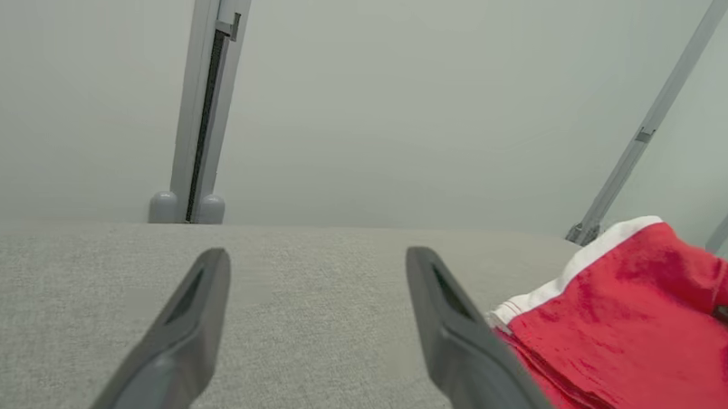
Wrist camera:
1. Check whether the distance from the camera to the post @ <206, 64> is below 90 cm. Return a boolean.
True
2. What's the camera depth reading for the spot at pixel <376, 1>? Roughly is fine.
Roughly 64 cm.
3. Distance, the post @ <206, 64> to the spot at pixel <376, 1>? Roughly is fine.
Roughly 25 cm.
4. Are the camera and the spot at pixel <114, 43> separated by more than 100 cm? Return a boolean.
False
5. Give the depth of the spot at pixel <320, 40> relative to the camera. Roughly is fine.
Roughly 63 cm.
